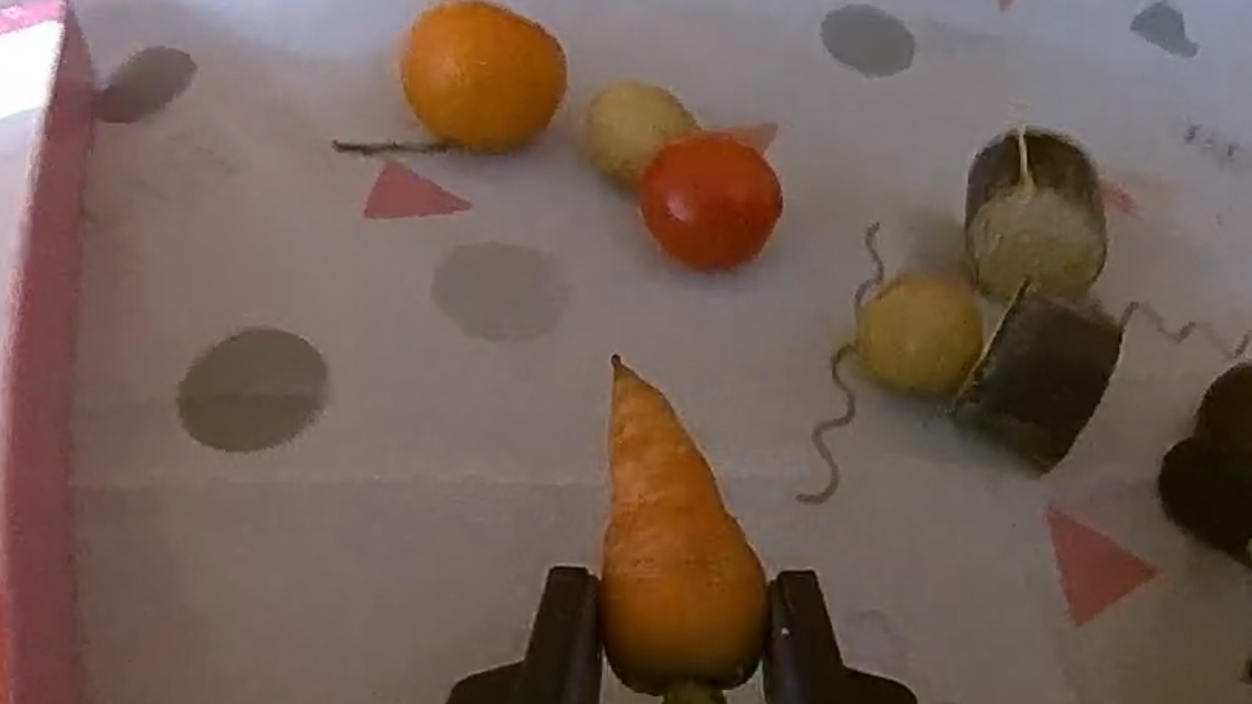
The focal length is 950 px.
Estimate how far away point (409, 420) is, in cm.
16.9
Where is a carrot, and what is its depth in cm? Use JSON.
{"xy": [680, 568], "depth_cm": 11.2}
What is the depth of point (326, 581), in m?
0.145
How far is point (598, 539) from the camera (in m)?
0.159
